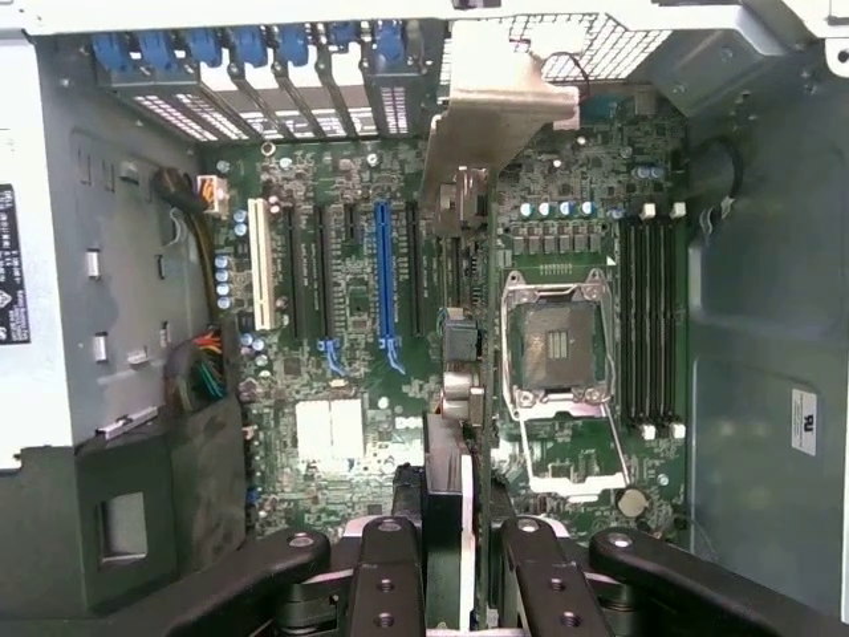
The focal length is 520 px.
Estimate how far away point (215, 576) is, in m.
0.086
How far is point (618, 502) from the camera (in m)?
0.364
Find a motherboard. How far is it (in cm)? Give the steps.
Location: (337, 275)
Endpoints: (241, 337), (684, 314)
Size in the image = √((684 − 241)² + (337 − 314)²) = 444 px
True size ≈ 30.4 cm
Depth = focal length × true size ÷ size in the image = 520 × 30.4 ÷ 444 = 35.6 cm
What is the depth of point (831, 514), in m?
0.227
